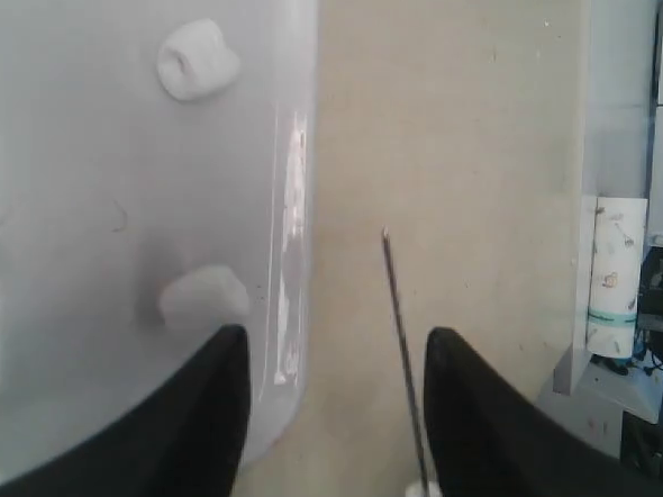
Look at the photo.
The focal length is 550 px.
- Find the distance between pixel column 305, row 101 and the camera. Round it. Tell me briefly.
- It's 26 centimeters away.
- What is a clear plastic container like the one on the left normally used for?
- Holding or storing things
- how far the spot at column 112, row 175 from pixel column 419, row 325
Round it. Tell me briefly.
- Best guess: 25 centimeters.
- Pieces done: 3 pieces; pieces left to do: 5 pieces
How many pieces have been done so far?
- 3 pieces
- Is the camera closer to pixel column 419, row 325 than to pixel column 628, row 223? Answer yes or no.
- yes
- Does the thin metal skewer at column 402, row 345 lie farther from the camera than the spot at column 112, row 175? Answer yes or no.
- yes
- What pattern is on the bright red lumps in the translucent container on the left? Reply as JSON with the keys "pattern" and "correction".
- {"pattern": null, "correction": "The lumps in the container on the left are white, not bright red."}
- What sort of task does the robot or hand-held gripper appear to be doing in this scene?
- Handling small white pieces with a skewer
